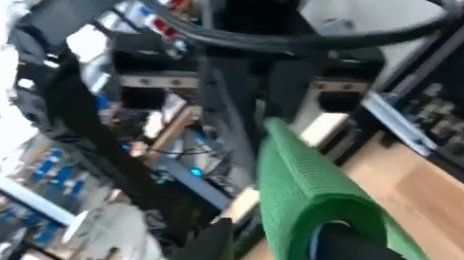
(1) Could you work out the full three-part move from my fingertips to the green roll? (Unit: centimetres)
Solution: 0.8 centimeters right, then 1.8 centimeters up, then 1.3 centimeters back
